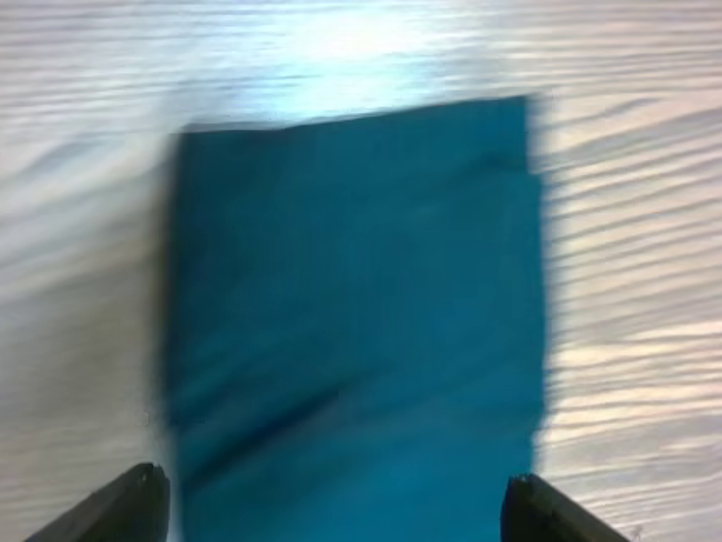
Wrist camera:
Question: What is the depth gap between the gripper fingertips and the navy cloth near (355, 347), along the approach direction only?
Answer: 5.2 in.

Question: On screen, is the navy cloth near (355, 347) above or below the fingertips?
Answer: Above.

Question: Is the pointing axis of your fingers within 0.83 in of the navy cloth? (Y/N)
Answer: N

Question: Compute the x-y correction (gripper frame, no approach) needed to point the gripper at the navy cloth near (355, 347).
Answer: Right: 0.3 in, down: 2.0 in.

